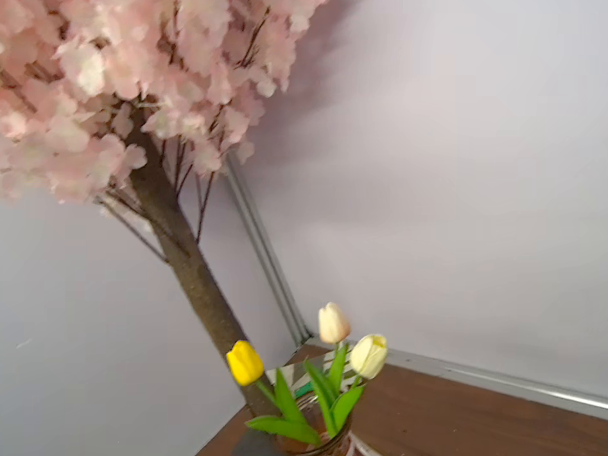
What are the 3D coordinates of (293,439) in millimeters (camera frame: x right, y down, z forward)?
(-10, 232, 493)

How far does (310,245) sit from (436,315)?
0.968 feet

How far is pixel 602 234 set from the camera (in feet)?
1.632

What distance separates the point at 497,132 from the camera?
0.528 metres

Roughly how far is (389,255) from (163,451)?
0.566m

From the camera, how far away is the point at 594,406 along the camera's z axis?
59.5cm

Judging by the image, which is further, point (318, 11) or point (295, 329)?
point (295, 329)

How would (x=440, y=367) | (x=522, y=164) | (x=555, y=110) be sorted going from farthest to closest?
(x=440, y=367), (x=522, y=164), (x=555, y=110)

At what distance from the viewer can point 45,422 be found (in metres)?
0.720

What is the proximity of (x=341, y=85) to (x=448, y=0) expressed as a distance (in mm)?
195

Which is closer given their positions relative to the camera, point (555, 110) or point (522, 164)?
point (555, 110)

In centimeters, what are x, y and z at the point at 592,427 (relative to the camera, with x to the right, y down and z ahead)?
(41.2, 26.5, 57.4)

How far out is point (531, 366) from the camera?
0.661 m

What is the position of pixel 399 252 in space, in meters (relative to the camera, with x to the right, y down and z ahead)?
(0.170, 0.041, 0.743)

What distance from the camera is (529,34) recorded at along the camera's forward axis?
0.456m

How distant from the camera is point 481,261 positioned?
63.5 centimetres

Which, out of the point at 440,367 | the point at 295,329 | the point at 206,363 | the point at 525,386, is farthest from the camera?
the point at 295,329

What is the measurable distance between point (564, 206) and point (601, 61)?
15.9 cm

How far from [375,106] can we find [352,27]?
103 millimetres

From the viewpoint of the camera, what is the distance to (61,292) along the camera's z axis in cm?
74.0

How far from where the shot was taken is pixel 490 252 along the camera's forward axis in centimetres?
61.6

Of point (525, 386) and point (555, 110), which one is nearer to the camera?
point (555, 110)

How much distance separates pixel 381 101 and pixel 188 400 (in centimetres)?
65.4
